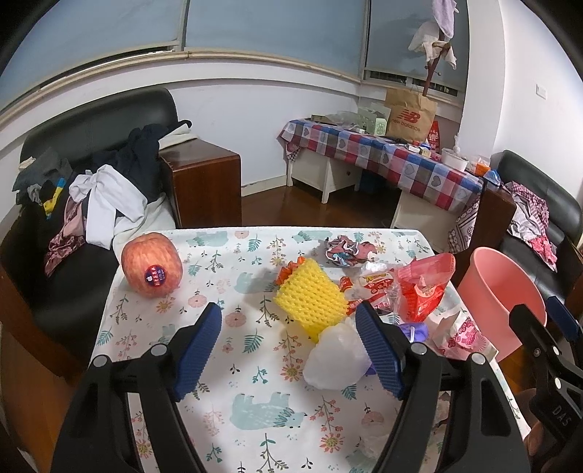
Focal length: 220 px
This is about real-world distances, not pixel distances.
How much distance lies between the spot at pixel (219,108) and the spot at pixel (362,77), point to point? Somewhere around 140 cm.
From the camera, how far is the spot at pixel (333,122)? 134 cm.
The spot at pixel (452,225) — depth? That's 91 cm.
